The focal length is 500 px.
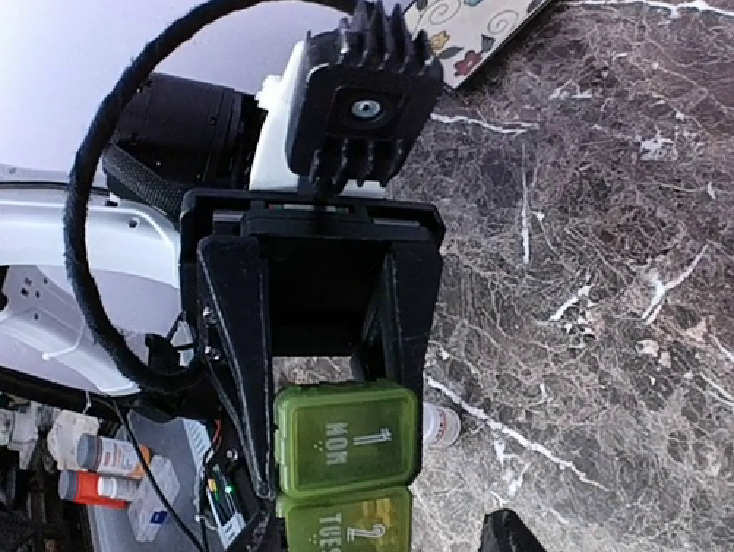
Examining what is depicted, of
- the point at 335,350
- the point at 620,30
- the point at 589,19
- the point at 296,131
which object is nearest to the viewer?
the point at 296,131

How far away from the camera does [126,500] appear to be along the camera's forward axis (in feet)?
2.188

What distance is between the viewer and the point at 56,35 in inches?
18.54

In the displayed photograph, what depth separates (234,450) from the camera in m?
0.536

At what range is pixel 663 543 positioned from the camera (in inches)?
9.58

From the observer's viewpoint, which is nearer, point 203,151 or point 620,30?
point 203,151

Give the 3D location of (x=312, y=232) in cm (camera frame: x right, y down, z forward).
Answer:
(-1.9, -1.5, 17.1)

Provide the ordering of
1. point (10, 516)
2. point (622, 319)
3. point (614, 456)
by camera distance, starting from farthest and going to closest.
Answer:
point (10, 516)
point (622, 319)
point (614, 456)

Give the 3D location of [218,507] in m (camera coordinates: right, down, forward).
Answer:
(-0.178, 0.274, 0.536)

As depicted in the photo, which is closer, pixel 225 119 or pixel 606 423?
pixel 225 119

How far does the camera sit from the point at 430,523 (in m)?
0.360

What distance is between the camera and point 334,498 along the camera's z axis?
13.2 cm

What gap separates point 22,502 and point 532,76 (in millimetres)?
3896

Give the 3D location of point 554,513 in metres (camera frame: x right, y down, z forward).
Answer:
(0.128, 0.162, 0.300)

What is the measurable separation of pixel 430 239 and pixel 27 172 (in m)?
0.261

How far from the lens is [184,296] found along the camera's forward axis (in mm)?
189

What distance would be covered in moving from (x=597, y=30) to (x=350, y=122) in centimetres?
41.3

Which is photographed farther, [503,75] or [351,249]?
[503,75]

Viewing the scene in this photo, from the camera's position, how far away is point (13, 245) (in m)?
0.262

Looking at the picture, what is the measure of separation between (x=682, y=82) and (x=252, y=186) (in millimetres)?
360

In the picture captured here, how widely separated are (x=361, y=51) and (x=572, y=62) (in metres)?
0.400

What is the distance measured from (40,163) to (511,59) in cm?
58.0

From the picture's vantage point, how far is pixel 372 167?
0.471 feet
